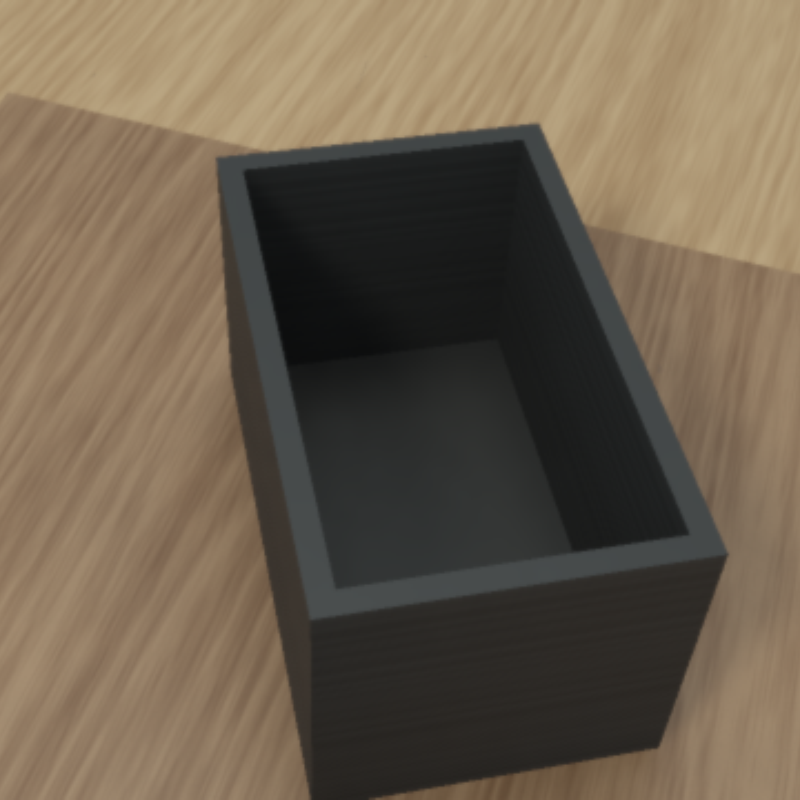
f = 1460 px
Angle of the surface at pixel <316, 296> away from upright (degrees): 0 deg
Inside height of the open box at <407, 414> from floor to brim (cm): 7.0 centimeters
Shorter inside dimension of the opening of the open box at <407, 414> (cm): 6.8 centimeters
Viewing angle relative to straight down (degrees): 41 deg
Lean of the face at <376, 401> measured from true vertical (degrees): 90 deg
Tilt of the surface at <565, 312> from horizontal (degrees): 90 deg
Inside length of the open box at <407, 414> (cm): 11.9 centimeters
